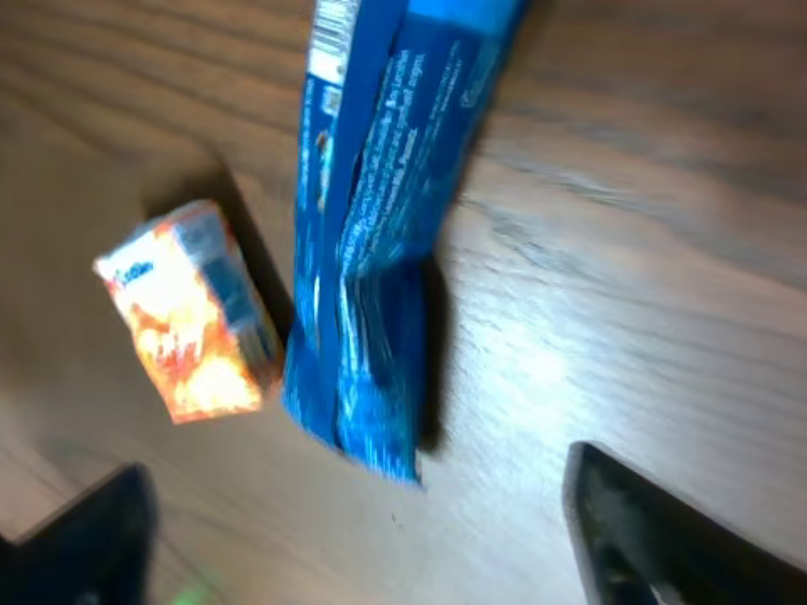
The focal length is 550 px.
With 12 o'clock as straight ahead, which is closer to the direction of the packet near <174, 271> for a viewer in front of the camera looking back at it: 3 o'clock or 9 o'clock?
3 o'clock

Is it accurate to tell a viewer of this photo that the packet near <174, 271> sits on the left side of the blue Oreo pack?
yes

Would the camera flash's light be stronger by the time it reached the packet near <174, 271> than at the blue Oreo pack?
no

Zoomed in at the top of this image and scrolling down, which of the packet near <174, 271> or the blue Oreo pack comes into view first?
the blue Oreo pack

